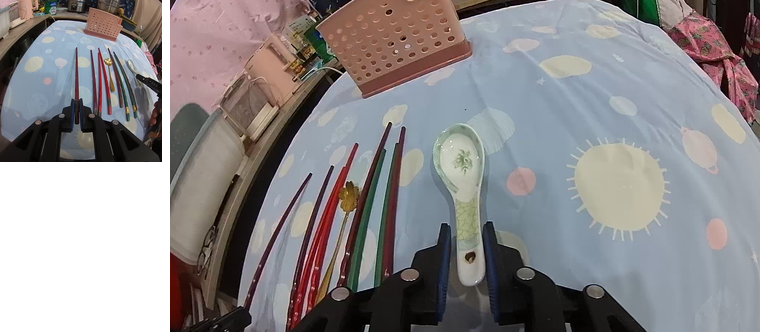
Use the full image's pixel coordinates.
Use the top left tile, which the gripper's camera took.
Along the camera's viewing axis, the gold flower spoon @ x=109, y=73 is twenty-two centimetres out.
The real-world distance between the gold flower spoon @ x=109, y=73 and the pink perforated holder @ x=102, y=28 is approximately twenty-five centimetres.
The distance between the camera and pixel x=100, y=85 comes out to nineteen centimetres.
Pixel x=90, y=58 and the pink perforated holder @ x=102, y=28 differ in depth, and the closer of them is pixel x=90, y=58.
The distance between the lens and pixel x=107, y=126 is six centimetres.
Pixel x=71, y=84 is at a depth of eighteen centimetres.
